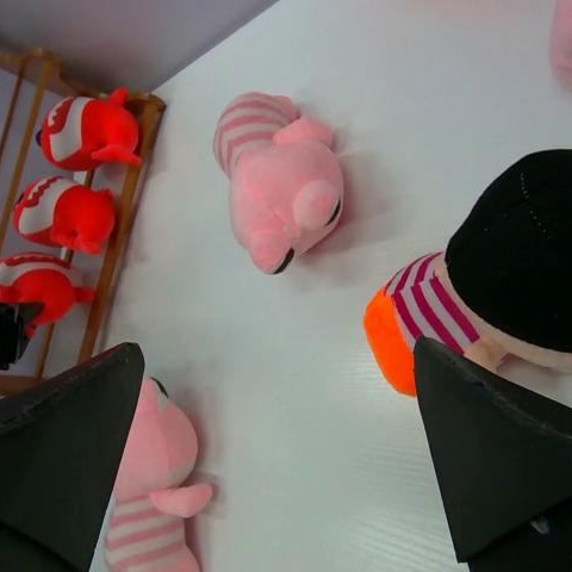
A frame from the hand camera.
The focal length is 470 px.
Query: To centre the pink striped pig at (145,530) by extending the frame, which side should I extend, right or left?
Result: left
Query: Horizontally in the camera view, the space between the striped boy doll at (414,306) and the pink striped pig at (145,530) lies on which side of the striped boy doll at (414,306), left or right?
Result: left
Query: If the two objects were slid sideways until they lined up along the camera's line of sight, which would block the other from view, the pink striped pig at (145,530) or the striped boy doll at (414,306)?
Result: the striped boy doll
